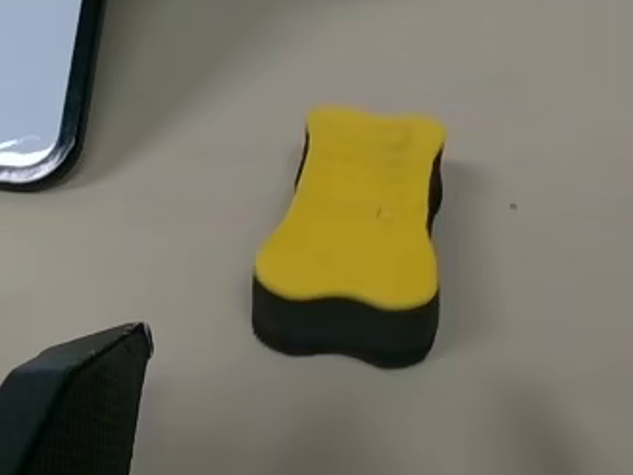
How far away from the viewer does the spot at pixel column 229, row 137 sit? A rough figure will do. About 0.22 metres.
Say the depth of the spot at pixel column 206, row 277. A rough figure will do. About 0.18 metres.
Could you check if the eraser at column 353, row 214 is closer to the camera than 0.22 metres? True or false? True.
